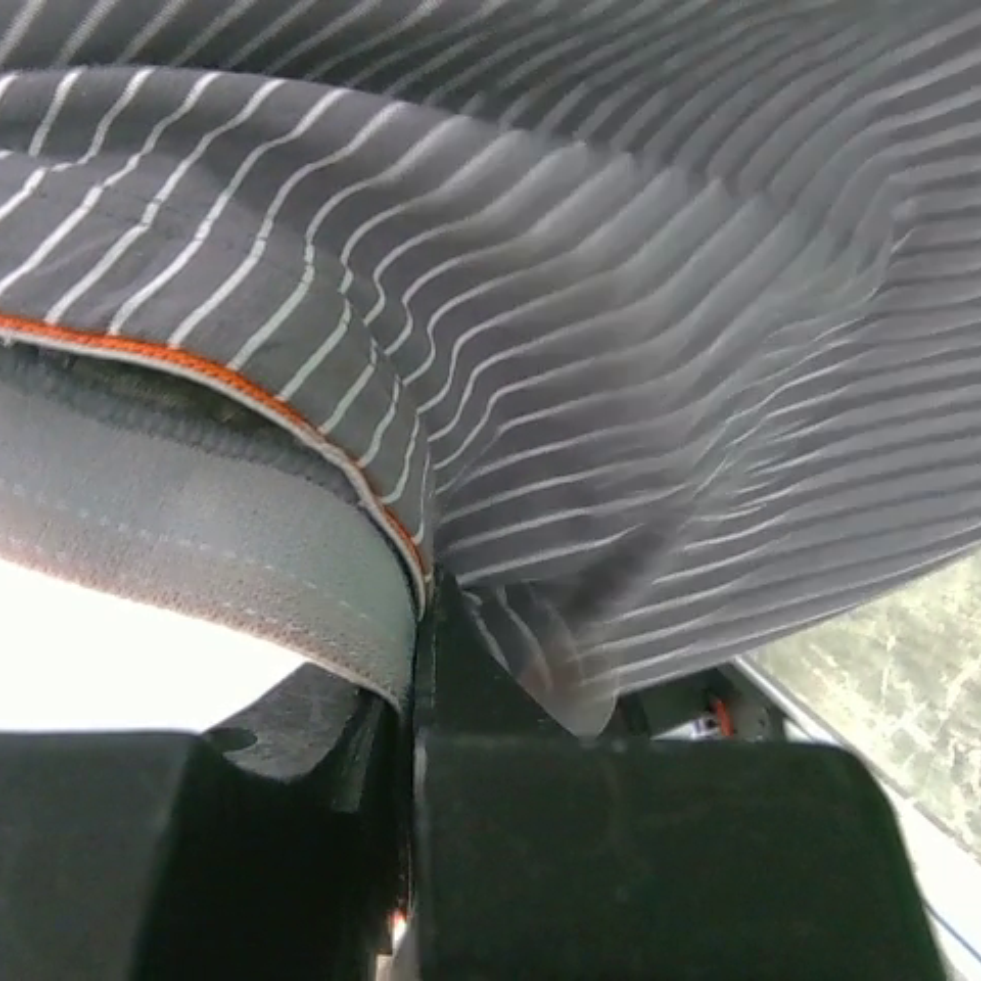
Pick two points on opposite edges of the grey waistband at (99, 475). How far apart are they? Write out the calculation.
Physical size ≈ 2.1 cm
Endpoints: (65, 577), (126, 395)
Size in the image = √((126 − 65)² + (577 − 395)²) = 192 px
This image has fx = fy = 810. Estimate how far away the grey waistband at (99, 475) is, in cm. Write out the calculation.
Distance from the camera = focal length × physical size / size in the image = 810 × 2.1 / 192 = 8.9 cm
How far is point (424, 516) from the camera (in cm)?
11.1
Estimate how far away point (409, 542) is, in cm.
10.6
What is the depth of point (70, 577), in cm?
8.5
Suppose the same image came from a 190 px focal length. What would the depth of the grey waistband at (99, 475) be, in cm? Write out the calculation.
Distance from the camera = focal length × physical size / size in the image = 190 × 2.1 / 192 = 2.1 cm
